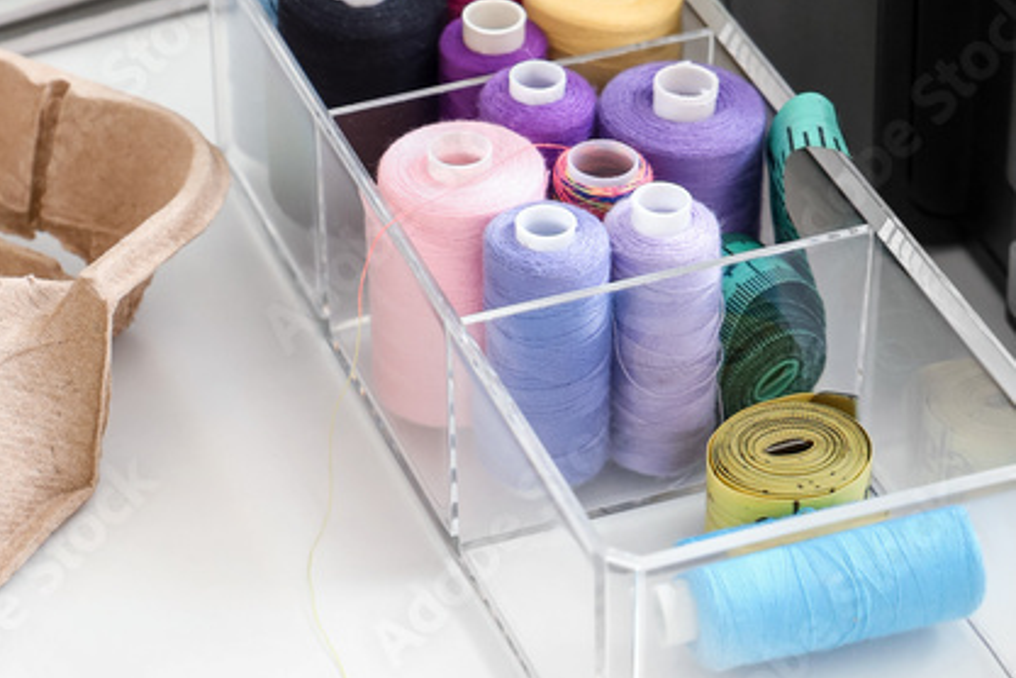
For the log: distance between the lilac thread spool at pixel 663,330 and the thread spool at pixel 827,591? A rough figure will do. 66 millimetres
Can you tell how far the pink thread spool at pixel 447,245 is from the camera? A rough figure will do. 821 millimetres
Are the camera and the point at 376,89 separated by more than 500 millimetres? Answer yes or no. Yes
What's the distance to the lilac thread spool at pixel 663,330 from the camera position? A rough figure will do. 800 millimetres
